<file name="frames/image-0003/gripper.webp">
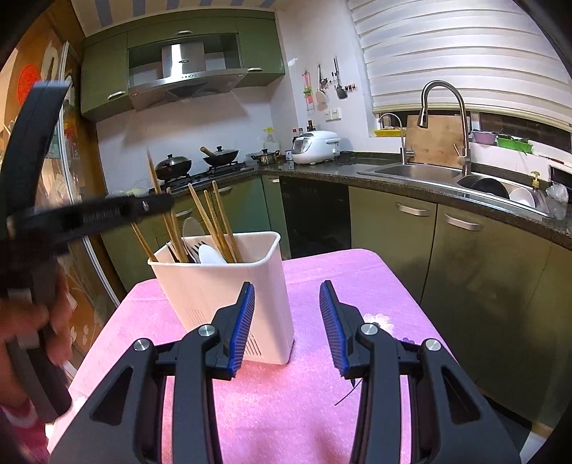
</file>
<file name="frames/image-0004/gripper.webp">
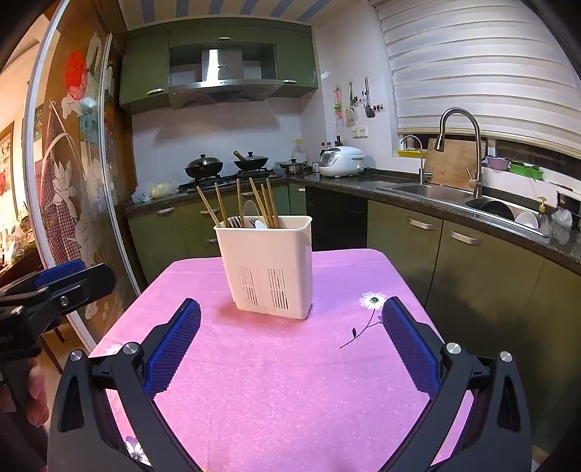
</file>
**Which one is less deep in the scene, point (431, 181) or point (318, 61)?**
point (431, 181)

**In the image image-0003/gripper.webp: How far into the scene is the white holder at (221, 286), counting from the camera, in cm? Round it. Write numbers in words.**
nineteen centimetres

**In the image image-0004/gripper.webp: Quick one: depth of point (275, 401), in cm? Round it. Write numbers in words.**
twenty-one centimetres

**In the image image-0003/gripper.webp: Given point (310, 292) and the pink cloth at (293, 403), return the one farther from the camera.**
point (310, 292)

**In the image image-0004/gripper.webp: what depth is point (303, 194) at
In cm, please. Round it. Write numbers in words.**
one hundred fifty-seven centimetres

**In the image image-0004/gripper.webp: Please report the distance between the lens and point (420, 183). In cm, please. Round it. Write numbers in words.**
one hundred ten centimetres

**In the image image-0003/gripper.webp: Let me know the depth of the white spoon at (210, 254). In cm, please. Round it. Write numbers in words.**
twenty-two centimetres

